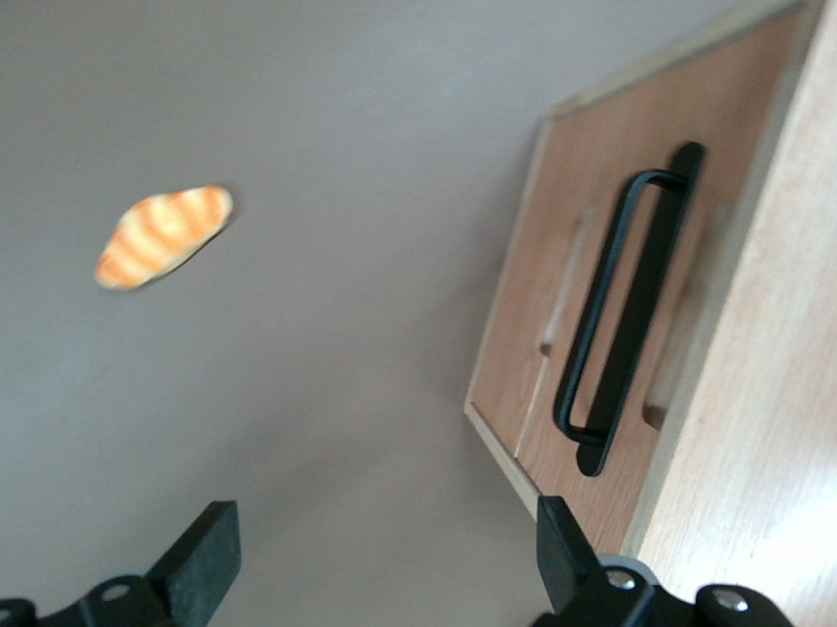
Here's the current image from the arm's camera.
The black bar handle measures 0.04 metres across.
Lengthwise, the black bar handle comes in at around 0.16 metres.
